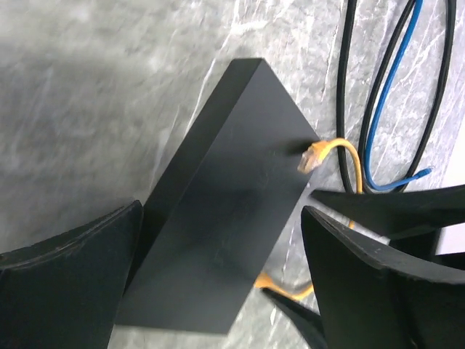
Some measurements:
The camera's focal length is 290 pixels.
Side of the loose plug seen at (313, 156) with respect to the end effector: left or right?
right
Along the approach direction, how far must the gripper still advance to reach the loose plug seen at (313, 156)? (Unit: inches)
1.7 inches
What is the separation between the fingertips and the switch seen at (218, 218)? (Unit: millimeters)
16 millimeters
